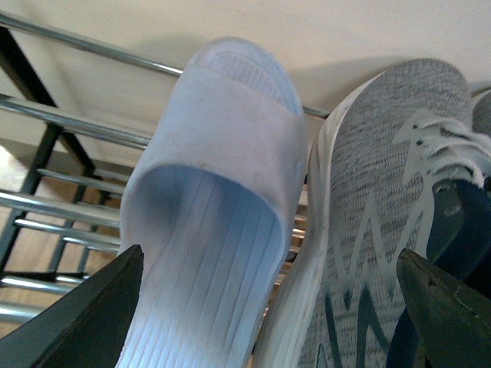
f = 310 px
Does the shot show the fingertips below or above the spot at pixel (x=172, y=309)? Above
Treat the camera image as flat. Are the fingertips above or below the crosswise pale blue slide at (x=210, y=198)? Below
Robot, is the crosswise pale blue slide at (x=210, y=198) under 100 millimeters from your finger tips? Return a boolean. True
